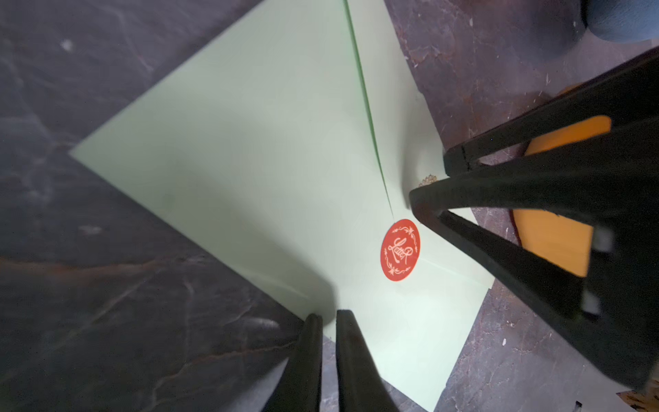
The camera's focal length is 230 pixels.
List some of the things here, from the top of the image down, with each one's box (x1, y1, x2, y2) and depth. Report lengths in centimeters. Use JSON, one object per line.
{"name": "light green envelope", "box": [72, 0, 492, 410], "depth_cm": 7.3}
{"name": "orange object", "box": [380, 219, 420, 282], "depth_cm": 11.5}

